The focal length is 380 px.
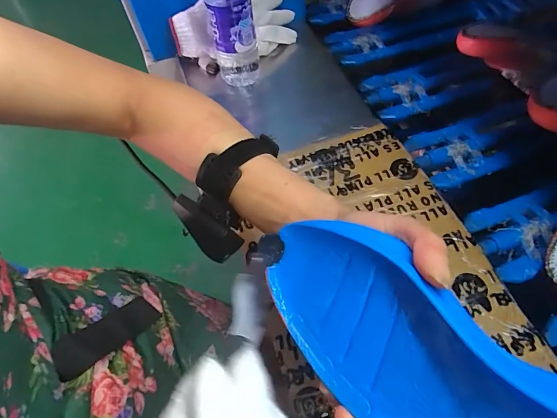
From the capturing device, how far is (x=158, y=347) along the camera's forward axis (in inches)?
15.68

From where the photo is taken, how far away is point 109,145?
4.196 ft

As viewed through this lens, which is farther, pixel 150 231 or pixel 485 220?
pixel 150 231

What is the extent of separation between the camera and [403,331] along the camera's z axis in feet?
0.728

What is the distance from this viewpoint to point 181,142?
0.323 metres

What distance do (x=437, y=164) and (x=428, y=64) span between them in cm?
21.0

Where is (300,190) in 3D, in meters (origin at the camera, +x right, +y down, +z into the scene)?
(0.018, -0.015, 0.298)

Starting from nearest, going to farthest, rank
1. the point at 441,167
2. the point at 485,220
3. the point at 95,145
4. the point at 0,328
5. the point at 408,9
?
the point at 0,328
the point at 485,220
the point at 441,167
the point at 408,9
the point at 95,145

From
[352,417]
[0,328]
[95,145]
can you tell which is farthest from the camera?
[95,145]

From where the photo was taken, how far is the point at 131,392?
0.339 metres

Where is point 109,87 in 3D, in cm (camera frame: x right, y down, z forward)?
(-13.5, -9.7, 30.2)

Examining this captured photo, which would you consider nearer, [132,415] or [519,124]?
[132,415]

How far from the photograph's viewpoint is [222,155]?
12.47 inches

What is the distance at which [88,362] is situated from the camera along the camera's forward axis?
0.312 metres

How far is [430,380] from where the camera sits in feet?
0.676

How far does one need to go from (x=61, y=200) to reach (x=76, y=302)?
3.487ft

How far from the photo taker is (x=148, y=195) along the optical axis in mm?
1332

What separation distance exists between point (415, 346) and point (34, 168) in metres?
1.362

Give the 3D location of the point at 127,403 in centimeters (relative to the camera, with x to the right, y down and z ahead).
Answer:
(-12.5, 16.1, 33.1)

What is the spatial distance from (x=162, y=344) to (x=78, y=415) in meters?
0.119

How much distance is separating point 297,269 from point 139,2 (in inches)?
20.90

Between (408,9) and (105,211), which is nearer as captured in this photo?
(408,9)

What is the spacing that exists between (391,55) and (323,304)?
0.548 m
